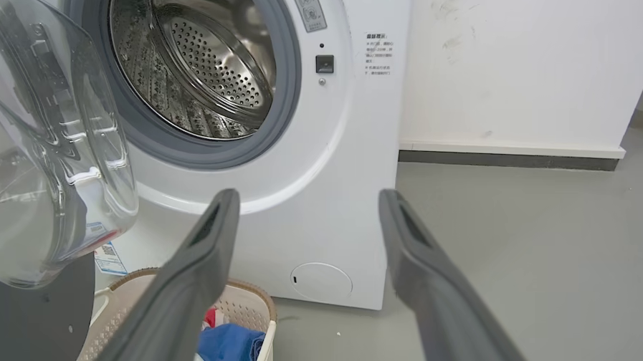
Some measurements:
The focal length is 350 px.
How much distance lies between the point at (41, 187) and the point at (534, 251), point to point? (Unit: mm) Just the number.
=> 910
The point at (41, 187) and the point at (282, 25): which of them is farther from the lens?
=> point at (282, 25)
Of the point at (639, 152) and the point at (534, 251), which one is farther from the camera?
=> point at (639, 152)
